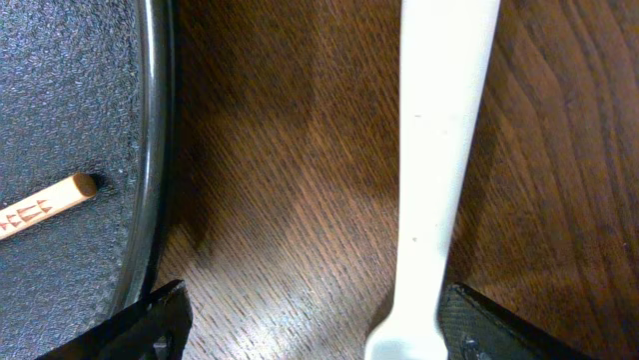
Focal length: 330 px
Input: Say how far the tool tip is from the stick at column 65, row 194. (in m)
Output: 0.080
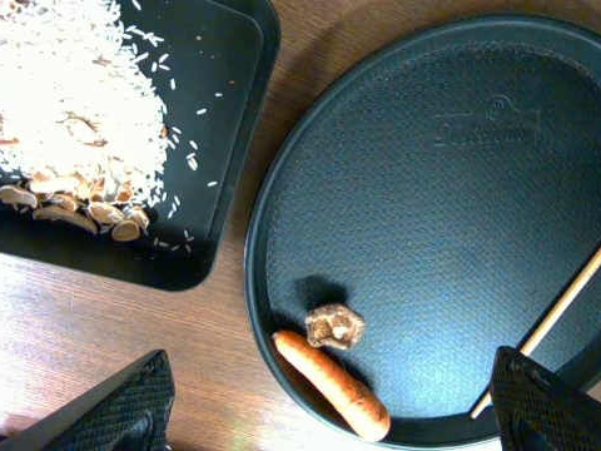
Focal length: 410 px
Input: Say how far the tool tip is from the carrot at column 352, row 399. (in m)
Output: 0.255
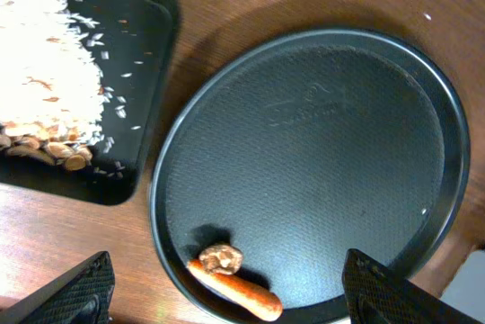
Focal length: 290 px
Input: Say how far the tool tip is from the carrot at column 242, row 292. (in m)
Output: 0.265
